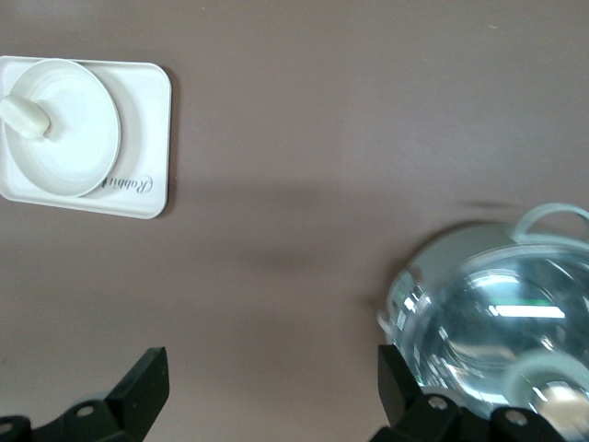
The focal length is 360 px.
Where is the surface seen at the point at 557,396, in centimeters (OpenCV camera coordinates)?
(20.8, 13.9, 28.2)

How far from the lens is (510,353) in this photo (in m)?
0.41

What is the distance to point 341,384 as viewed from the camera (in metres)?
0.51

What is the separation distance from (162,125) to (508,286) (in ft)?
1.63

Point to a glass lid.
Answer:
(498, 313)

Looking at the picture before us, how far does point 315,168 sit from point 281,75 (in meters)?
0.13

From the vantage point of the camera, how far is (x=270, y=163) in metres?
0.49

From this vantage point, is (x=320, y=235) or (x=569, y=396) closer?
(x=569, y=396)

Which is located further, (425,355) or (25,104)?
(25,104)

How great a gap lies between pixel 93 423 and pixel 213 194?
1.407 feet

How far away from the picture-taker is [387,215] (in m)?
0.47

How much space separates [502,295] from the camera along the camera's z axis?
1.345 ft

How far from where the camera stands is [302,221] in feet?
1.61

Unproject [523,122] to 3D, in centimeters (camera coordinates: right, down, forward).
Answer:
(26.8, -11.8, 41.8)

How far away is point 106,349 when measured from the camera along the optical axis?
1.925ft

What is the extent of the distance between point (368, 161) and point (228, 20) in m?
0.26

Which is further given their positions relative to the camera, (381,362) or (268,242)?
(268,242)

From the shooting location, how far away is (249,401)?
0.55 meters
